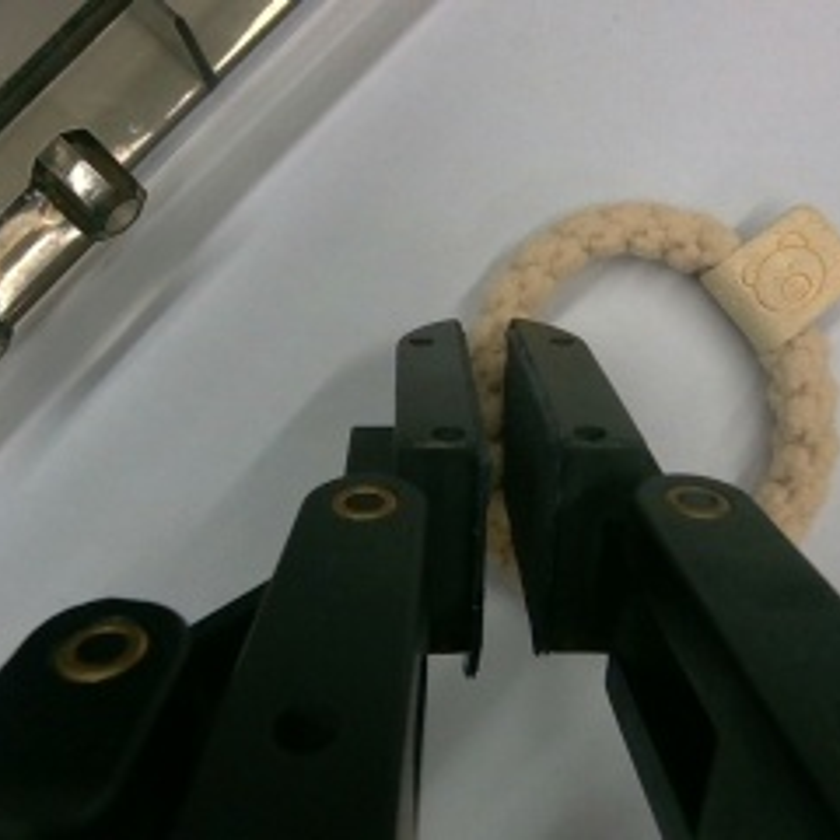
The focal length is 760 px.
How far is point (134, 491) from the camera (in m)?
0.113
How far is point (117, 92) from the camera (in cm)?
11.3
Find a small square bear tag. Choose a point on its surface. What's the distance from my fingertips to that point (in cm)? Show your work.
Where the fingertips would meet: at (498, 433), depth ≈ 11.2 cm
Small square bear tag: at (789, 285), depth ≈ 10.5 cm
Ahead = object depth − fingertip depth = 10.5 − 11.2 = -0.7 cm
Right of the fingertips ≈ 4.0 cm
Down from the fingertips ≈ -2.1 cm
Distance = √(ahead² + right² + down²) = √((-0.7)² + 4.0² + (-2.1)²) = 4.6 cm
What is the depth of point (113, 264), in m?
0.115
